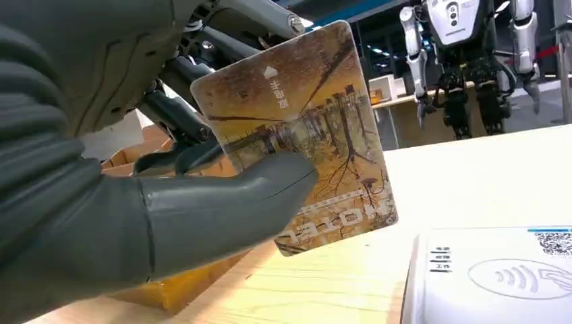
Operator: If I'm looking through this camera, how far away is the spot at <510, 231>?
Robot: roughly 15.0 cm
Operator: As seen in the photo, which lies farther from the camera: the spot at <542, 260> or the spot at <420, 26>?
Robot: the spot at <420, 26>
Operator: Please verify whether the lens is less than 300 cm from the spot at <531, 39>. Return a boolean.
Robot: true
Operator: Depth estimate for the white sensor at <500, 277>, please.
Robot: roughly 12.2 cm
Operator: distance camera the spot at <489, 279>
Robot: roughly 12.3 cm
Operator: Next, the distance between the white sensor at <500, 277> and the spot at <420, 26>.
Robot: roughly 240.6 cm
